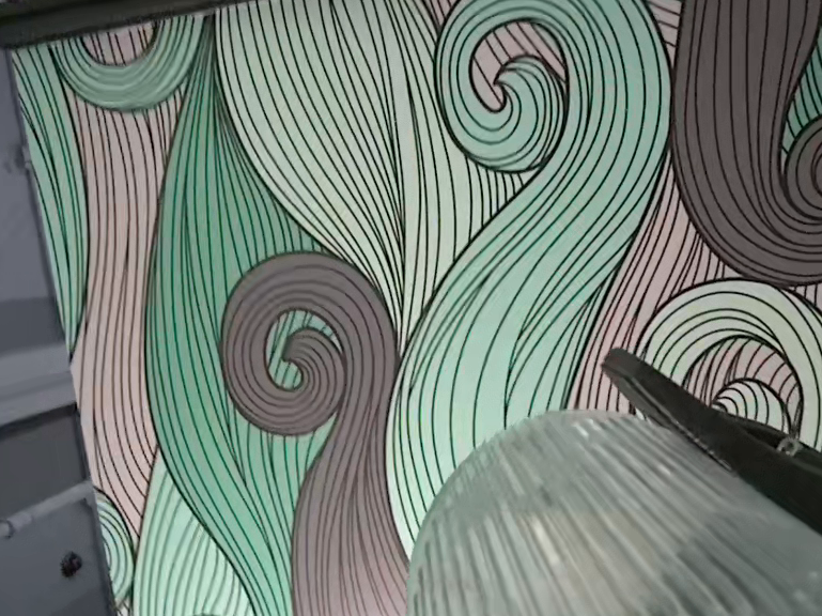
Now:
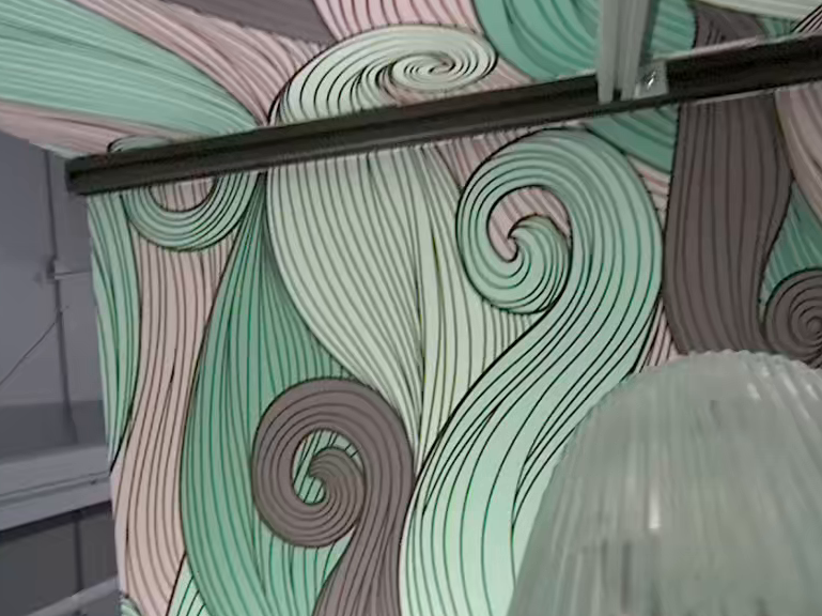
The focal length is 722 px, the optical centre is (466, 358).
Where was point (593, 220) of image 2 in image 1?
[592, 60]
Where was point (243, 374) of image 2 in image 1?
[204, 251]
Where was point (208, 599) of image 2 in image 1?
[187, 492]
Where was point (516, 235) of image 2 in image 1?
[504, 81]
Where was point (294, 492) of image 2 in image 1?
[269, 378]
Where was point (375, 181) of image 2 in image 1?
[339, 20]
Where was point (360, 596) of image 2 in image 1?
[346, 484]
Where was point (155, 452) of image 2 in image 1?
[116, 338]
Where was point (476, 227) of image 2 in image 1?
[457, 72]
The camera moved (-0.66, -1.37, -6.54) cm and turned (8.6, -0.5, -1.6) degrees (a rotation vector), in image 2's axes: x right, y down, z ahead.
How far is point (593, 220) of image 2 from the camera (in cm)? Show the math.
Same point in image 1: (592, 60)
Lens distortion: small, but non-square pixels can throw off triangulation
Estimated depth ≈ 70.1 cm
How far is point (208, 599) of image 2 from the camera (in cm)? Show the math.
Same point in image 1: (187, 492)
Lens distortion: small, but non-square pixels can throw off triangulation
Estimated depth ≈ 77.5 cm
